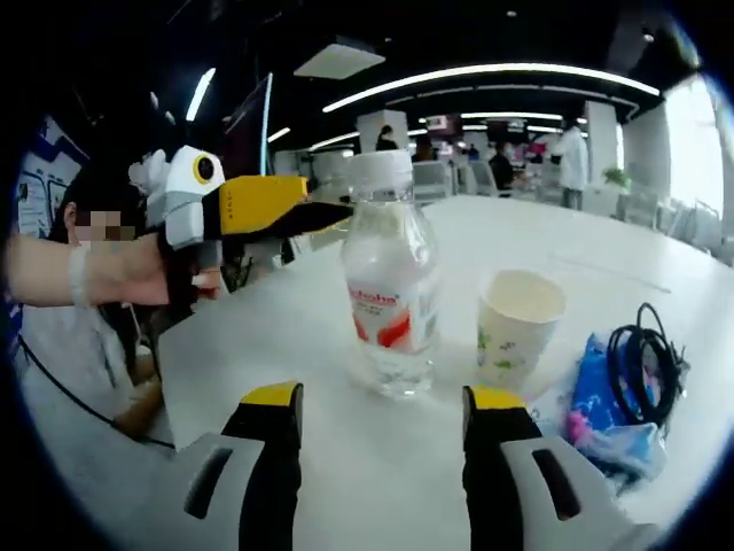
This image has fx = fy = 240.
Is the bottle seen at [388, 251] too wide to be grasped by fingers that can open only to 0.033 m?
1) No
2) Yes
2
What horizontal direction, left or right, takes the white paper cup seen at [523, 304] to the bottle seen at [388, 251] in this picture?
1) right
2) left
2
